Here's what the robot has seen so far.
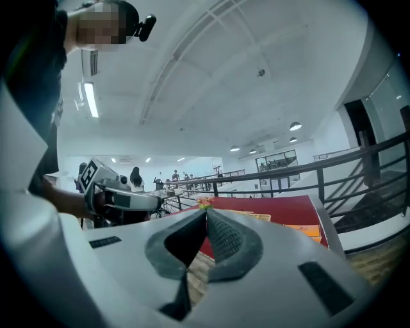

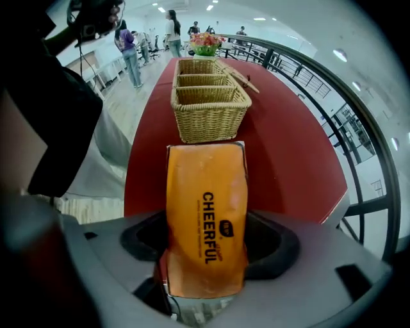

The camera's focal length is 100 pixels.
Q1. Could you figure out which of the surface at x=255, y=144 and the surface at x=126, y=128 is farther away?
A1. The surface at x=126, y=128.

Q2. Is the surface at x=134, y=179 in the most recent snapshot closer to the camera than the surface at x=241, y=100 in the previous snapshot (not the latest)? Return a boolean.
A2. True

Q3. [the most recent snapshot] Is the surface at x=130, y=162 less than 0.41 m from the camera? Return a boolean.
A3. True

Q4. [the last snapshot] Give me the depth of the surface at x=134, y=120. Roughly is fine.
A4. About 1.2 m.

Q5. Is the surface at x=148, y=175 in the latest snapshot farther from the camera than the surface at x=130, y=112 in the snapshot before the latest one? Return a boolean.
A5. False

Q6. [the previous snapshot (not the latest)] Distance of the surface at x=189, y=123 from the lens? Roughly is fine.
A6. About 4.4 m.

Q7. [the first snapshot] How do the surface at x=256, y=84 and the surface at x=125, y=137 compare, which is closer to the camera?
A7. The surface at x=256, y=84.

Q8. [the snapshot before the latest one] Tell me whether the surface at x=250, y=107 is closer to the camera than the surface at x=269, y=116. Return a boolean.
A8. True

